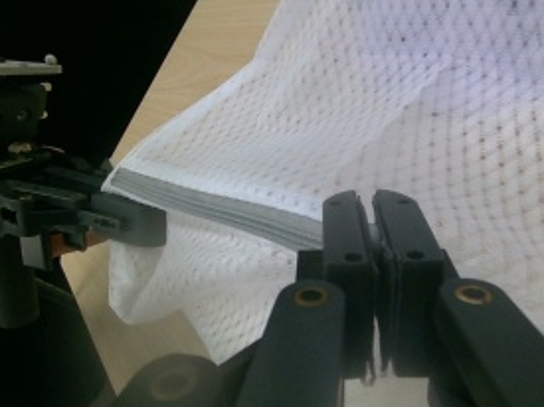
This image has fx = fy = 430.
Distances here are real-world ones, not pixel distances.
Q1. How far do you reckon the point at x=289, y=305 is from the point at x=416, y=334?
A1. About 2.5 centimeters.

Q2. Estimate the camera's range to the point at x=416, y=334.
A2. The depth is 7.3 centimeters.

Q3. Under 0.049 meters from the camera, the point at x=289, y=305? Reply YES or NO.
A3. NO

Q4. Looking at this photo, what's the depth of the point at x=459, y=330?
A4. 5.7 centimeters, roughly.

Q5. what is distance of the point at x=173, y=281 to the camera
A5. Its depth is about 21.0 centimeters.

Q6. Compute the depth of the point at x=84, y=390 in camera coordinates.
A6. Approximately 133.2 centimeters.

